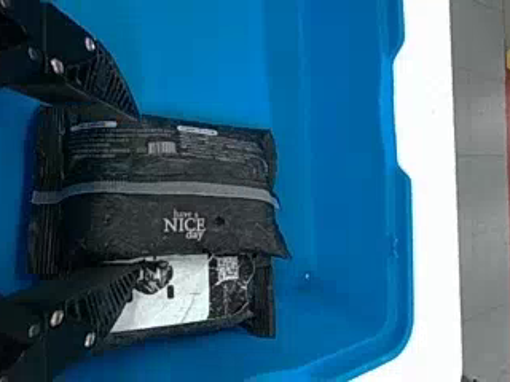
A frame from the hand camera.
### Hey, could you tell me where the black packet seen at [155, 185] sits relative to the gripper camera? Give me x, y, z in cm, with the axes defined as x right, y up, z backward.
[-5.3, 0.2, -18.2]

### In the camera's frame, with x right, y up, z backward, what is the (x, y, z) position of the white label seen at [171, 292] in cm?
[-4.7, -5.7, -19.1]

